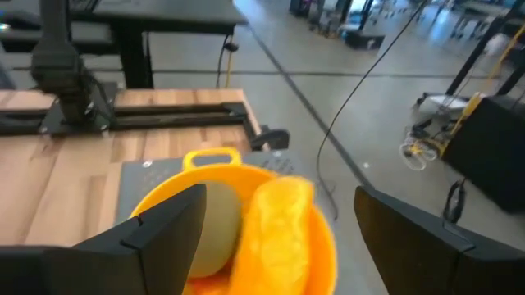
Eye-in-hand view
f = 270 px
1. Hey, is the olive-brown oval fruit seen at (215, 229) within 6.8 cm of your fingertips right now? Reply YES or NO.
NO
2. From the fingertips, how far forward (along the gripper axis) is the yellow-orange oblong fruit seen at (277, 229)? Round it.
2 in
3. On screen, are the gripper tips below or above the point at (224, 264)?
above
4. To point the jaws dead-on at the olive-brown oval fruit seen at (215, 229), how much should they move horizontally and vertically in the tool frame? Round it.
left: 2 in, down: 3 in
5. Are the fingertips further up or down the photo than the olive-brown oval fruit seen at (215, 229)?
up
